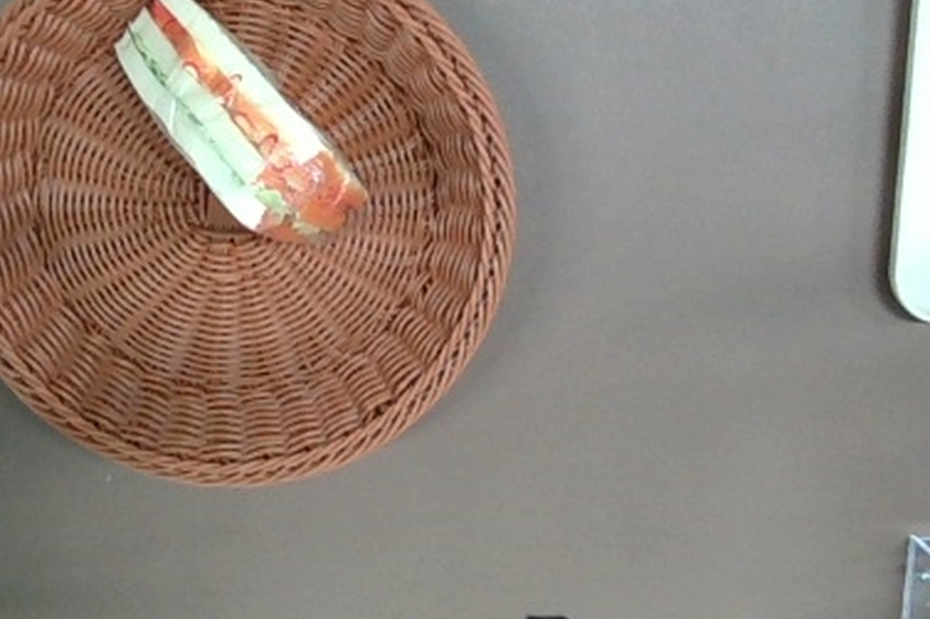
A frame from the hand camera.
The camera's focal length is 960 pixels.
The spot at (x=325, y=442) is 4.8 centimeters above the table.
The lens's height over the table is 53.3 centimeters.
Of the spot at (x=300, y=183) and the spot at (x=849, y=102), the spot at (x=300, y=183) is higher.
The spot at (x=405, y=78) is 2.2 centimeters above the table.
